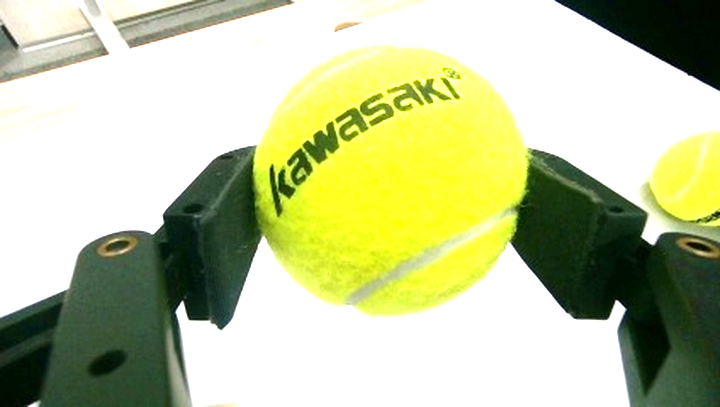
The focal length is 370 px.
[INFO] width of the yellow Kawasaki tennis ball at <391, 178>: 5.3 centimetres
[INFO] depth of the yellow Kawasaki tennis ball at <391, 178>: 6.0 centimetres
